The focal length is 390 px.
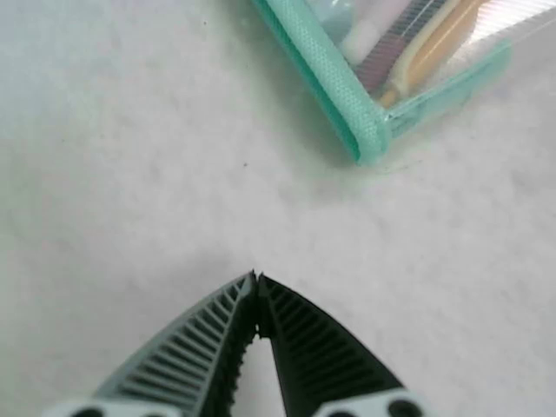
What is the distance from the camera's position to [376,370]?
8.5cm

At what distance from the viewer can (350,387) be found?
0.083 meters

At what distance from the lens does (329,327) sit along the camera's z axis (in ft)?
0.320

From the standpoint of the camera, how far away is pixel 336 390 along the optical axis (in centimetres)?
8.3
